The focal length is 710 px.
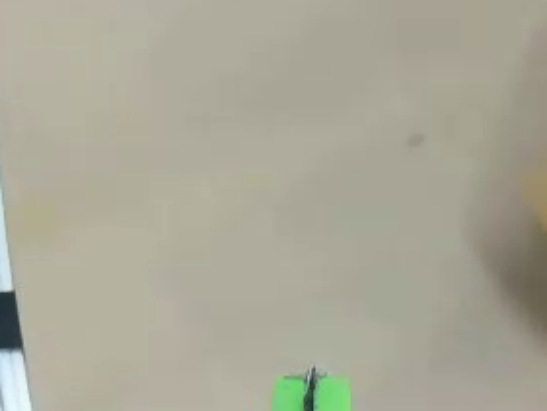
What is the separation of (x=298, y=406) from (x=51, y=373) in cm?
41.8

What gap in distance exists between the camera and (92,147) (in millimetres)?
589

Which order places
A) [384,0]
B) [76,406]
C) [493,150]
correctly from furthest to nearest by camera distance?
[384,0]
[493,150]
[76,406]

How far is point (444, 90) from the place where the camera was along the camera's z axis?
63.3 centimetres

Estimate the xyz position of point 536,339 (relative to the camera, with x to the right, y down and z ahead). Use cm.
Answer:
(21.0, 10.7, 53.5)

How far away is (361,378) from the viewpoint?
51.7 cm

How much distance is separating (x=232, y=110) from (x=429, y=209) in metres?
0.188

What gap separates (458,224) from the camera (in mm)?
575

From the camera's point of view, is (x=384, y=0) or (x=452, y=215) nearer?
(x=452, y=215)

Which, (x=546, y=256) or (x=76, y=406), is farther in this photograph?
(x=546, y=256)

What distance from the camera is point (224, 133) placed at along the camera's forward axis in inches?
23.63

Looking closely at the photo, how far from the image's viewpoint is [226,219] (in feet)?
1.859

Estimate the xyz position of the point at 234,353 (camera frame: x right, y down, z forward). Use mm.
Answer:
(-29, 110, 520)

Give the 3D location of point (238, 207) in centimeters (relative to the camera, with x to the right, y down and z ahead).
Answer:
(-2.8, 0.2, 57.2)

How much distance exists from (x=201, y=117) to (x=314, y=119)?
9.7cm

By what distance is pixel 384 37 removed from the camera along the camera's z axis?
2.147ft

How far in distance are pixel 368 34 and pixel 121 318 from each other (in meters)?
0.347

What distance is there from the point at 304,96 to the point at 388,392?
0.265 metres

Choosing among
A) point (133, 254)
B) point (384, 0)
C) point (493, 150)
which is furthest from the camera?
point (384, 0)

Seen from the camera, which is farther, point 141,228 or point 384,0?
point 384,0

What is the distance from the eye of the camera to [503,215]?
58.1cm

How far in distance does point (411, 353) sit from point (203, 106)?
27.3 centimetres

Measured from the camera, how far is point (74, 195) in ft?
1.867
